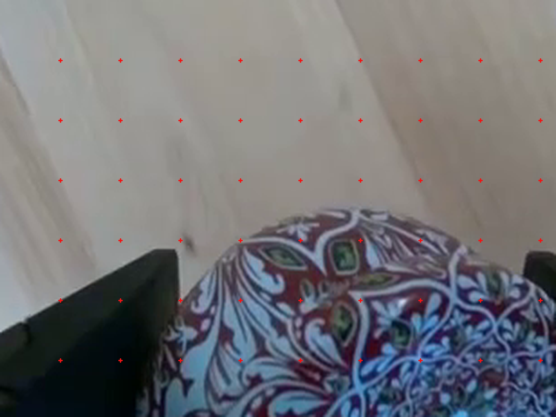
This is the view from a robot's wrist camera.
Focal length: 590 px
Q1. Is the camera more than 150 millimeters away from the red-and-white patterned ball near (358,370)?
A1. No

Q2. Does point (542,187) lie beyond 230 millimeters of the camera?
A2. No

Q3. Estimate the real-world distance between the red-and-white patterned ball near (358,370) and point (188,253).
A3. Roughly 103 millimeters in a straight line.

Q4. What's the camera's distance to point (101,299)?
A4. About 84 millimeters.

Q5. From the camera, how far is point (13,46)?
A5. About 171 millimeters from the camera.

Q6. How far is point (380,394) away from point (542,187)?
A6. Just about 93 millimeters.

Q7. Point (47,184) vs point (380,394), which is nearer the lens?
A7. Point (380,394) is closest.

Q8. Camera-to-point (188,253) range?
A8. Depth: 167 millimeters.

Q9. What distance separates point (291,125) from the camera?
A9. The camera is 155 millimeters from point (291,125).

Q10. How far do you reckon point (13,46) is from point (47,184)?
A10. Somewhere around 41 millimeters.

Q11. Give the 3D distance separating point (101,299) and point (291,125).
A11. The distance is about 84 millimeters.

